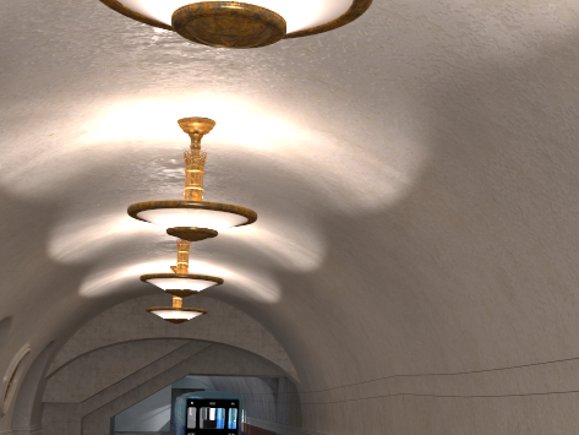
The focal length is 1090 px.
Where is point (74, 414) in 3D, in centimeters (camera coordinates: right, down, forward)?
(-467, 429, 2379)

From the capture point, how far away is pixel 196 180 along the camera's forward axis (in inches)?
339

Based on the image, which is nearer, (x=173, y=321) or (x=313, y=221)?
(x=313, y=221)

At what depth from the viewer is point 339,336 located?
16.0 meters

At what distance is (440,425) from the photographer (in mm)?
11714

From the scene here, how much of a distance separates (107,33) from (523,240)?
309cm

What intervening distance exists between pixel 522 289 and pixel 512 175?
146cm

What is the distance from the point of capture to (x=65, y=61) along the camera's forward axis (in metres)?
6.84

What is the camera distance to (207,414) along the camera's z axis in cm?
3928

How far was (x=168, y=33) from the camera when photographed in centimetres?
665

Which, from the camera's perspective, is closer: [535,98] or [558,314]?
[535,98]

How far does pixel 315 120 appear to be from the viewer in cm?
813

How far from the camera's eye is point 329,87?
729 centimetres

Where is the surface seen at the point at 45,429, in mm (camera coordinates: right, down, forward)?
(-5252, 4587, 23683)

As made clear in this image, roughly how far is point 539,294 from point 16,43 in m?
3.93

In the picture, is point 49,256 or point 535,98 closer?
point 535,98

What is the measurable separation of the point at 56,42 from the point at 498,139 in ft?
8.72

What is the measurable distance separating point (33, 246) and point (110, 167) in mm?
2486

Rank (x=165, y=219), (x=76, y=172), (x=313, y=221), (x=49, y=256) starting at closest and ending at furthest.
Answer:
(x=165, y=219)
(x=76, y=172)
(x=313, y=221)
(x=49, y=256)

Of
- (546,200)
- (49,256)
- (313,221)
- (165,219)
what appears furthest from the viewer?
(49,256)

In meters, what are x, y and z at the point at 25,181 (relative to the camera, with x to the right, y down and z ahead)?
(-2.20, -0.29, 9.33)

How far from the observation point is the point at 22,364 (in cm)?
1786

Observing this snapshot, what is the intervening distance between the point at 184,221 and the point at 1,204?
2.06 meters
